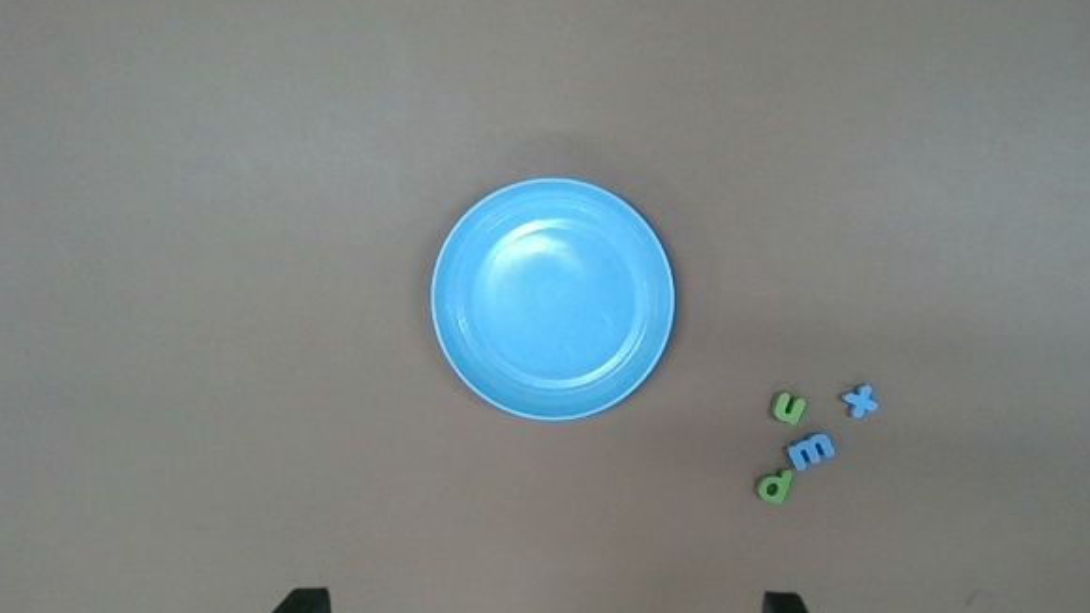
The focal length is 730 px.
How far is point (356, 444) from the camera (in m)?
0.647
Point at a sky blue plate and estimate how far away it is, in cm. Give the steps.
Pixel: (551, 282)
Edges: (433, 298), (673, 298)
Apparent size = 673 - 433 = 240 px
Physical size ~ 19.9 cm
Distance from the camera = focal length * physical size / apparent size = 730 * 19.9 / 240 = 60.5 cm
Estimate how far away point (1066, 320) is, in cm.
62.5
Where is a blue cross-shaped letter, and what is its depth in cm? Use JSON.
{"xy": [859, 397], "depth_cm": 63.2}
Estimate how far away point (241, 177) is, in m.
0.607
